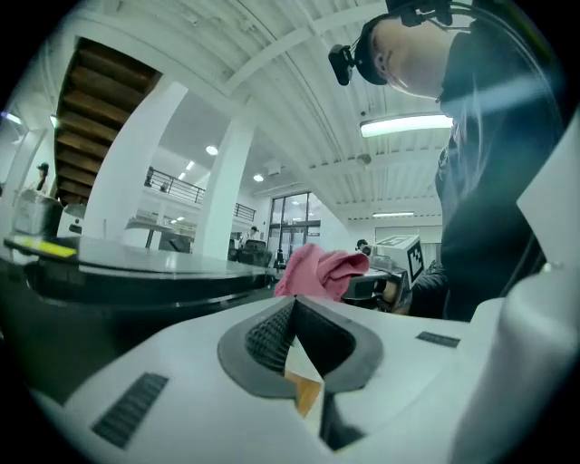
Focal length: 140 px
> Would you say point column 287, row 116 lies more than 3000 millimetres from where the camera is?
Nope.
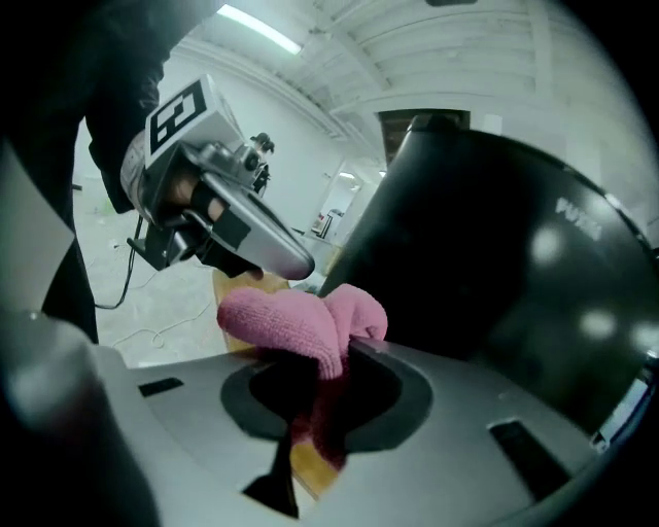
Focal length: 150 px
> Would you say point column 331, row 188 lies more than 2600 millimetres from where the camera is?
Yep.
